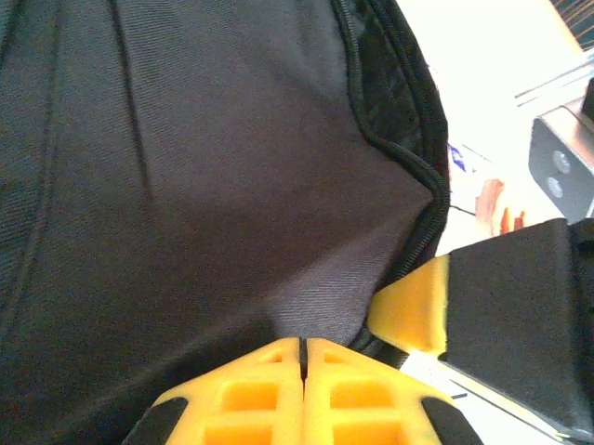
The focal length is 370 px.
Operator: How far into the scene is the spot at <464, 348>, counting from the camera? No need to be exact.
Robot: approx. 11cm
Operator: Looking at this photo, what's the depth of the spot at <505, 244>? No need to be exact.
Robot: approx. 12cm
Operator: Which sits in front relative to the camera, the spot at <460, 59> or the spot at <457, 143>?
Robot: the spot at <457, 143>
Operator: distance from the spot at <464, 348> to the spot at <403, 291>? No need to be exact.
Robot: approx. 3cm
